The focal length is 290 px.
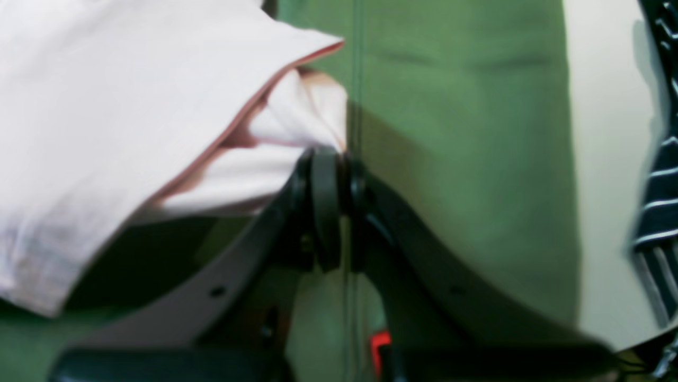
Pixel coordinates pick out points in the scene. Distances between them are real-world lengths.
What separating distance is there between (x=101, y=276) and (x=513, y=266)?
0.286 metres

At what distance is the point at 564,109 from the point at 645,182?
3.75 inches

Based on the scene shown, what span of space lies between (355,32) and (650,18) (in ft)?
0.894

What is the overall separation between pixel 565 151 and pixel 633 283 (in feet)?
0.424

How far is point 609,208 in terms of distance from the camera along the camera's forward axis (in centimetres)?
24.4

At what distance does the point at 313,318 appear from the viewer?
200 mm

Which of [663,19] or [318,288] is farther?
[663,19]

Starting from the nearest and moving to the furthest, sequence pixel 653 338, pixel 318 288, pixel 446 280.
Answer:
pixel 446 280
pixel 318 288
pixel 653 338

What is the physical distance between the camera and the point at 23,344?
0.562ft

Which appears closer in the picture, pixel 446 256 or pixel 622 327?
pixel 446 256

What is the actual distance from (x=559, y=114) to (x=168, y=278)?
0.319m

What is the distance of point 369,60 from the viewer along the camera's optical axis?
0.217m

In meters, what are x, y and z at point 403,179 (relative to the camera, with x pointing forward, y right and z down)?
(0.216, 0.047, -0.009)

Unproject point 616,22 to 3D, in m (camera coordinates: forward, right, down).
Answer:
(0.253, 0.246, -0.151)

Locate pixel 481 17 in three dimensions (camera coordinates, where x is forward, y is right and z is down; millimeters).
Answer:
(233, 114, -140)

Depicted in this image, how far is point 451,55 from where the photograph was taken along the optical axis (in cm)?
22.8

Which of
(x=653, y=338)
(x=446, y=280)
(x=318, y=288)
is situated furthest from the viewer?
(x=653, y=338)

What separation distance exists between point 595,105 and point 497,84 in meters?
0.093

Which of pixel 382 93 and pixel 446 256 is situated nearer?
pixel 446 256

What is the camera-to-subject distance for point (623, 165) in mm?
247

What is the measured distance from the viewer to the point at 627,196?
9.70 inches

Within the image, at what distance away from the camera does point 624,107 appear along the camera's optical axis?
9.83 inches

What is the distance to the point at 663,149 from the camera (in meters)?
0.240
